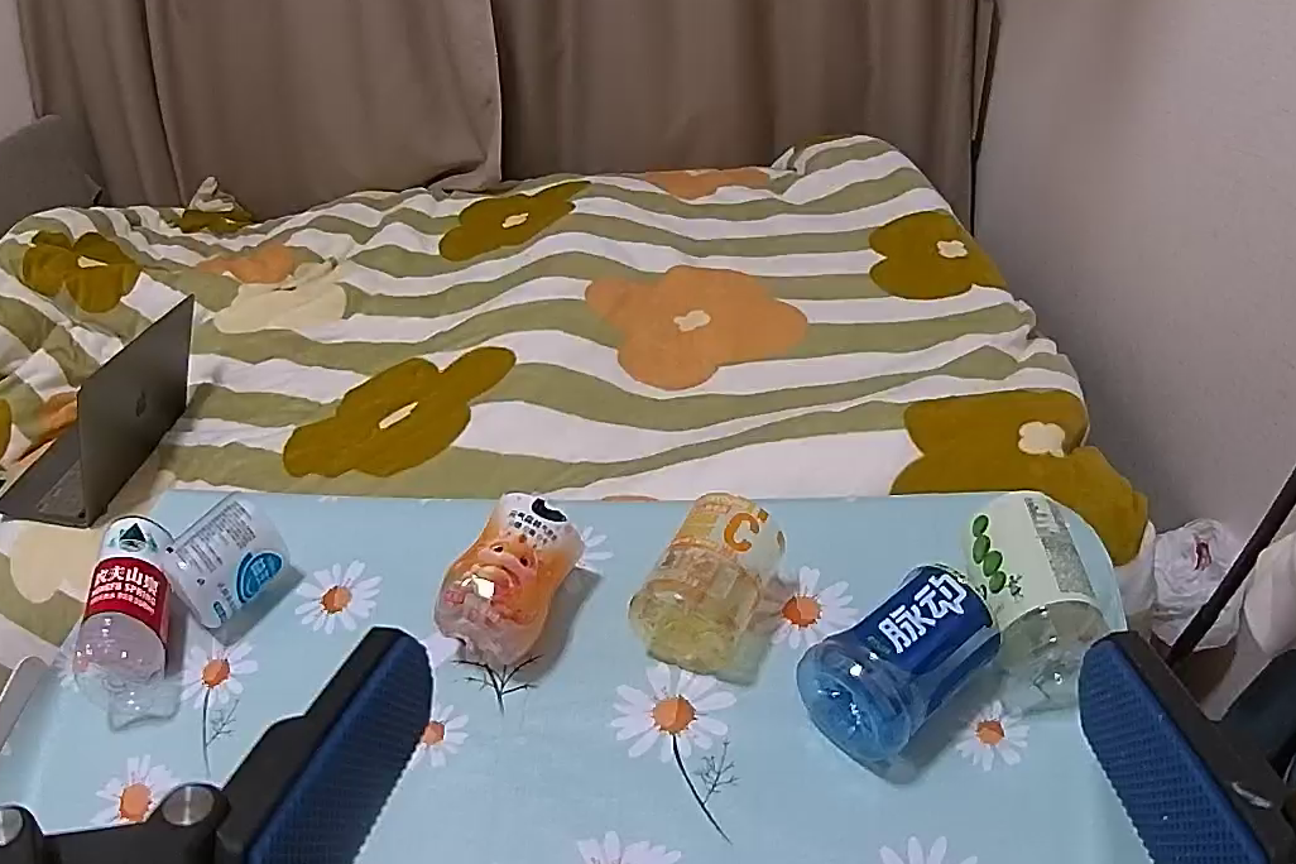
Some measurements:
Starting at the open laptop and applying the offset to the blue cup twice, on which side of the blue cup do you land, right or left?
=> Right.
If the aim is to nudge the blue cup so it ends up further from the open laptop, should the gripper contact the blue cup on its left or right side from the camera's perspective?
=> Left.
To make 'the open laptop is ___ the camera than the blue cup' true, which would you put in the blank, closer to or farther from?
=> Farther from.
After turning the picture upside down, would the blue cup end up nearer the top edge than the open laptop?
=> Yes.
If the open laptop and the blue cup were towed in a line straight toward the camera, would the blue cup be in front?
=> Yes.
